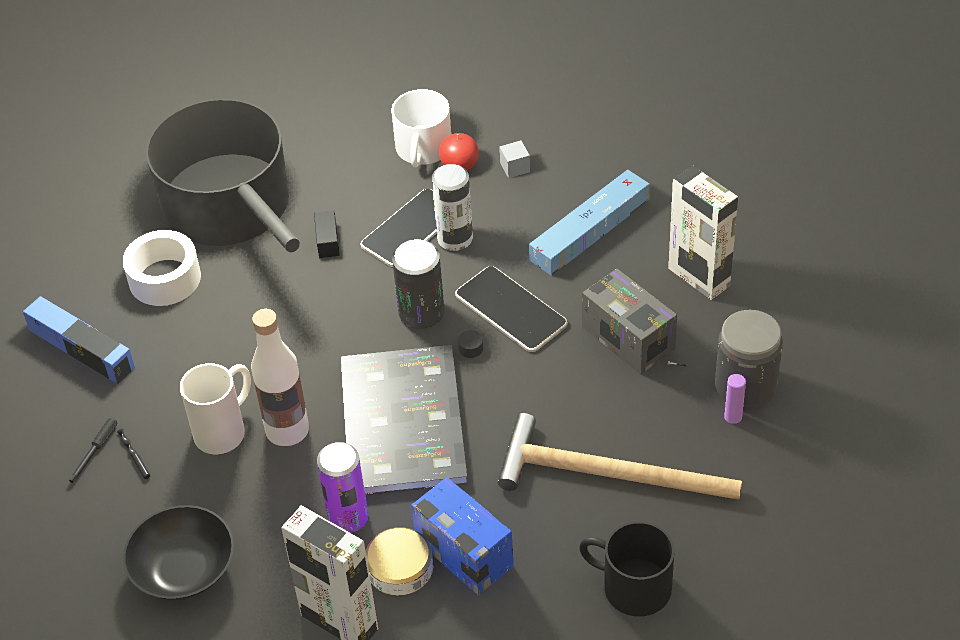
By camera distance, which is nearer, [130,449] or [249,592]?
[249,592]

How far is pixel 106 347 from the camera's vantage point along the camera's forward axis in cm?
251.5

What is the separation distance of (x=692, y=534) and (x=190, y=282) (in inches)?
32.35

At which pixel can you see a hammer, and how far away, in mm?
(601, 466), 2369 mm

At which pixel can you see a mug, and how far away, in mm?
(635, 567), 2288 mm

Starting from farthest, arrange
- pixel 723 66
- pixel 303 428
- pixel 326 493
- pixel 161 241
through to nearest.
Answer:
pixel 723 66
pixel 161 241
pixel 303 428
pixel 326 493

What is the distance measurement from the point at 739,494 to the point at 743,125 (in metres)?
0.713

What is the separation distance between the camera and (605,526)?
2335 millimetres

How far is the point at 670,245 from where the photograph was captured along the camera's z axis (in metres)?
2.583

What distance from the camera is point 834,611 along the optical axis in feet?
7.342

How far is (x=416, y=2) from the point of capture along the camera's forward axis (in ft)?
9.980

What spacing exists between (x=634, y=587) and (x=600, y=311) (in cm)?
44.7

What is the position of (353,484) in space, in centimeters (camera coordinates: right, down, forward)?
(-15.9, 20.7, 227.0)

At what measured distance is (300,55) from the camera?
2.967 m

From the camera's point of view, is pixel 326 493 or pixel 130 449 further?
pixel 130 449

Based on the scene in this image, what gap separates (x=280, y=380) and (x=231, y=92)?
74.1 cm

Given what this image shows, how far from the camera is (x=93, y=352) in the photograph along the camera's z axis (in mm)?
2510

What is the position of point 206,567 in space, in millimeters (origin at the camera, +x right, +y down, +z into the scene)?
(-350, 317, 2316)

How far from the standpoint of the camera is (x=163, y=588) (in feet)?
7.534
